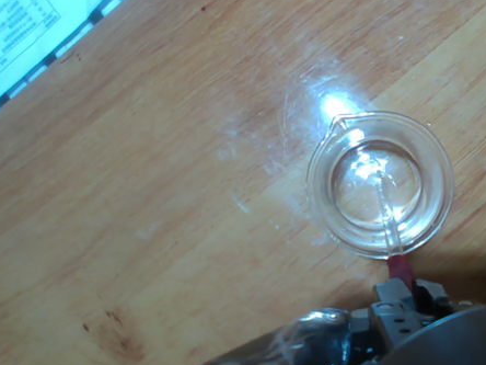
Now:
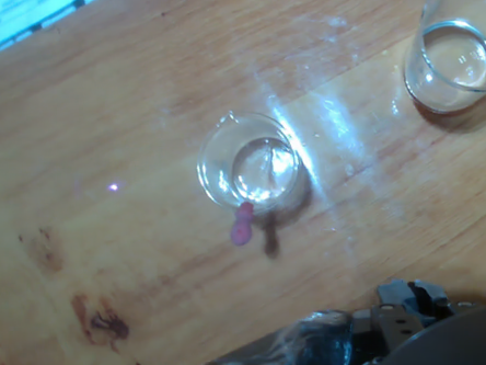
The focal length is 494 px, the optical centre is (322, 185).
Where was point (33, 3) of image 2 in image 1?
[40, 29]
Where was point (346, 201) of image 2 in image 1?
out of view
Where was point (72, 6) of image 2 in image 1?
[88, 22]
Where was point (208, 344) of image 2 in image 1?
out of view
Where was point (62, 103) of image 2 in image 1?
[102, 149]
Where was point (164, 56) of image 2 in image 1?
[216, 63]
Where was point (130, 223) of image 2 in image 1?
[216, 282]
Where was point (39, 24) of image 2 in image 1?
[54, 54]
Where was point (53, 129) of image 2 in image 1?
[97, 184]
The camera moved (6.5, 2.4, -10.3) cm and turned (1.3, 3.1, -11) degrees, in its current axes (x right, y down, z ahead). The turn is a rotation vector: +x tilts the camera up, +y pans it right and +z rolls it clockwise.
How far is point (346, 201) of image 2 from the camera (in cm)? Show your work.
In image 1: out of view, so can't triangulate
Depth by eye ≈ 43.1 cm
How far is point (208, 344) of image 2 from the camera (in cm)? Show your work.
In image 1: out of view, so can't triangulate
Depth by eye ≈ 42.9 cm
